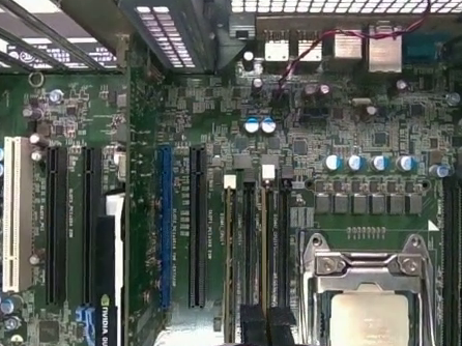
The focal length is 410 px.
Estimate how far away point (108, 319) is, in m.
0.167
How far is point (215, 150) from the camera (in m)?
0.237
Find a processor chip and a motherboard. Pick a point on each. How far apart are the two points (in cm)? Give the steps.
Processor chip: at (370, 321), depth ≈ 22.6 cm
Motherboard: at (236, 189), depth ≈ 23.2 cm
Offset across the image ≈ 10.4 cm
Depth offset = 23.2 - 22.6 = 0.6 cm
Distance = √(offset across the image² + depth offset²) = √(10.4² + 0.6²) = 10.4 cm
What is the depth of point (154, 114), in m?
0.204
